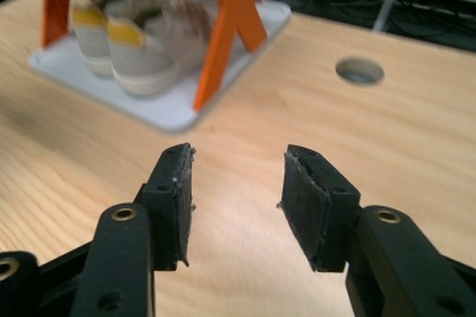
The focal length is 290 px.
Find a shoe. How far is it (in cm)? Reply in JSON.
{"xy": [158, 49], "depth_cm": 26.5}
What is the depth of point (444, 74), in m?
0.295
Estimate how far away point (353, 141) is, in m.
0.250
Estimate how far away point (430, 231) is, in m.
0.198
